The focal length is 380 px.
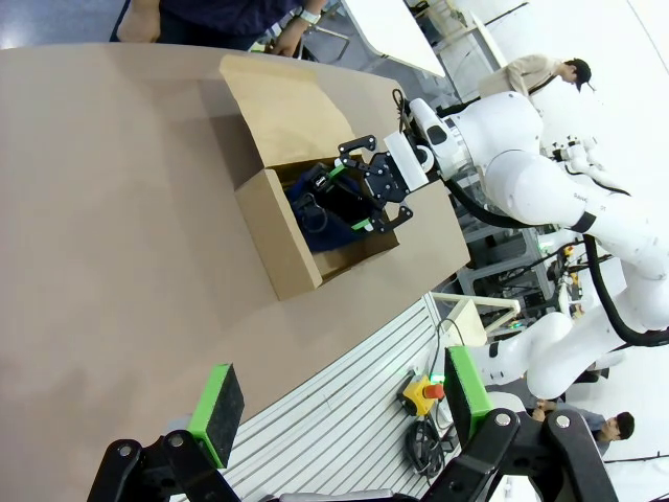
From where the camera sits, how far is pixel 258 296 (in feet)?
1.785

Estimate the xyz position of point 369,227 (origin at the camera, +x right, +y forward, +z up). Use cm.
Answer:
(5.4, 60.0, 4.6)

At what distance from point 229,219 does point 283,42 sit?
0.555 meters

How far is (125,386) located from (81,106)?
0.370 meters

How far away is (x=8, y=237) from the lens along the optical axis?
0.311 m

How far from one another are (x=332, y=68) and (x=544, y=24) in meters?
3.410

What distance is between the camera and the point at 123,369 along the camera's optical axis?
0.379 metres

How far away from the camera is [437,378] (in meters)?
0.971

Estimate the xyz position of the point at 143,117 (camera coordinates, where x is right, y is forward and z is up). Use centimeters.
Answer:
(-27.6, 47.3, 20.0)

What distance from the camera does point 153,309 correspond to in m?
0.426

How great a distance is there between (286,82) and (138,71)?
25.5cm

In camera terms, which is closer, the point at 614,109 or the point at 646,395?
the point at 646,395

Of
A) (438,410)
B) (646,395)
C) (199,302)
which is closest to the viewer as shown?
(199,302)

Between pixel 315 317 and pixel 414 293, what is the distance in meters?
0.300

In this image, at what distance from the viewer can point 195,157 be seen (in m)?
0.525

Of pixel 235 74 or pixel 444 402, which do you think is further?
pixel 444 402

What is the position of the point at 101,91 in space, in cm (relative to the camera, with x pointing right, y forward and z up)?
(-33.1, 43.0, 23.4)

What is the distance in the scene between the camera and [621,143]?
8.770ft

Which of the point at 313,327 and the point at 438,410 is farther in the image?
the point at 438,410

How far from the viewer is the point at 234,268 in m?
0.529

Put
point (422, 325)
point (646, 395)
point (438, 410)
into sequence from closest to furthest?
point (438, 410)
point (422, 325)
point (646, 395)

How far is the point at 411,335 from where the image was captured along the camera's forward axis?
1002 millimetres

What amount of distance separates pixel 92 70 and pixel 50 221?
0.238 meters
